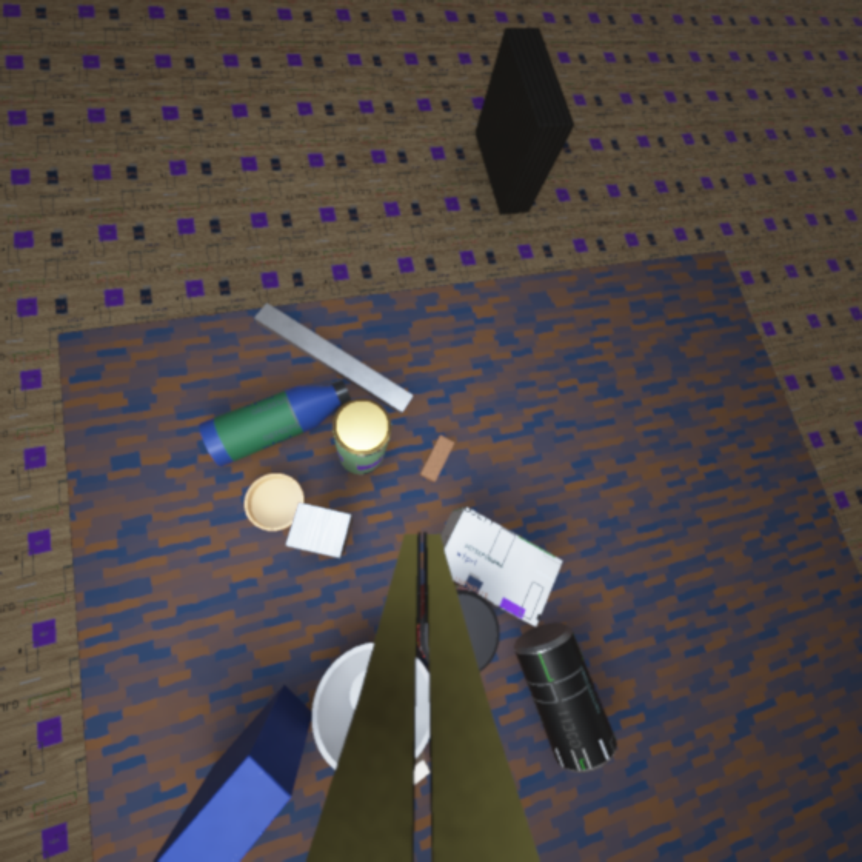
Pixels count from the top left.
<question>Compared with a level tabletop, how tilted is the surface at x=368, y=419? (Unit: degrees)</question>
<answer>0°</answer>
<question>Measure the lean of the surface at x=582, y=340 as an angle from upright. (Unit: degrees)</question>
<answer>90°</answer>
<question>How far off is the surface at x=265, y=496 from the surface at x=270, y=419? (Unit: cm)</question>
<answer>9.0 centimeters</answer>
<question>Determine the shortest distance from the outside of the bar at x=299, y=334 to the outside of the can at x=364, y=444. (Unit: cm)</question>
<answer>4.1 centimeters</answer>
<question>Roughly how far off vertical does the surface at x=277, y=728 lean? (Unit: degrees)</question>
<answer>0°</answer>
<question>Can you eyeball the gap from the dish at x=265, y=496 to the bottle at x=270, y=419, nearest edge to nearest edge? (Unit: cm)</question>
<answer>2.8 centimeters</answer>
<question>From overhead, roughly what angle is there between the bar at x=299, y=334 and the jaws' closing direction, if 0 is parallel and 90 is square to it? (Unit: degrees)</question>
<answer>31°</answer>
